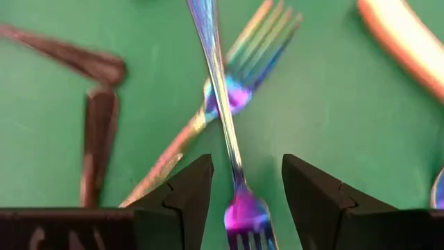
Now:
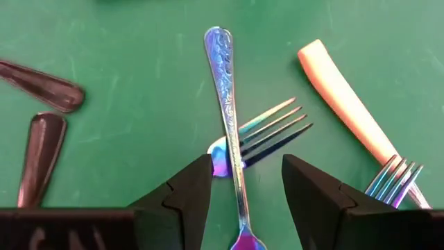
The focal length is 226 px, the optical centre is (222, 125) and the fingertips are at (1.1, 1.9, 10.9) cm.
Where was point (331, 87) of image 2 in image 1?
[393, 27]
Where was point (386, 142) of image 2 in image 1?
out of view
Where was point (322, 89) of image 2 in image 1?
[384, 33]
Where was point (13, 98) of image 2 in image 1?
[61, 77]
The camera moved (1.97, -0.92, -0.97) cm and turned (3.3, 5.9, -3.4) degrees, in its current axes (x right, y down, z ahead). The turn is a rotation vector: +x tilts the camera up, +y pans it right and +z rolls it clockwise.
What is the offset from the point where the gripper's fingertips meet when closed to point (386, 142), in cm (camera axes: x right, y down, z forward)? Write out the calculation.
Same point in image 1: out of view, so can't triangulate
Estimated depth: about 15.9 cm
Right of the camera: about 11.7 cm
Down from the camera: about 1.2 cm
From the fingertips = (right, down, depth) - fingertips = (11.7, 1.2, 15.9) - (1.1, 1.9, 10.9) = (10.6, -0.7, 5.0) cm
Is that point where the fingertips would close? no
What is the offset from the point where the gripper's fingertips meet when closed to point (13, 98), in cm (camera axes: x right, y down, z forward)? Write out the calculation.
Same point in image 1: (61, 77)
Lens distortion: small, but the point shifts too little to triangulate reliably
Estimated depth: about 13.9 cm
Right of the camera: about -13.0 cm
Down from the camera: about -1.7 cm
From the fingertips = (right, down, depth) - fingertips = (-13.0, -1.7, 13.9) - (1.1, 1.9, 10.9) = (-14.1, -3.6, 3.0) cm
Is that point where the fingertips would close? no
